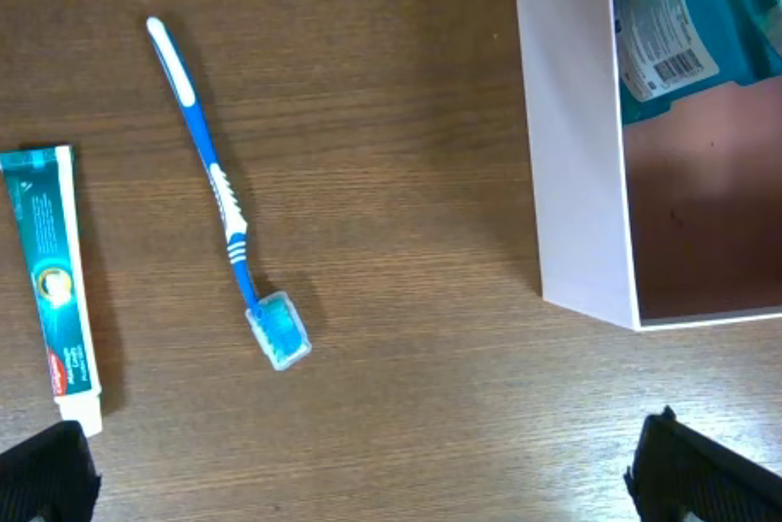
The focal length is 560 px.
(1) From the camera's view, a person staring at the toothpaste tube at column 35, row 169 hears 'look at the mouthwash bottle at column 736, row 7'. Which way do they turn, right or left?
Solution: right
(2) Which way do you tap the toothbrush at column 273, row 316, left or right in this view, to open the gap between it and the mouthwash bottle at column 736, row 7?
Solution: left
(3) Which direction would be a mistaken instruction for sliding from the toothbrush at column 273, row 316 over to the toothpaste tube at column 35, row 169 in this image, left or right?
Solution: right
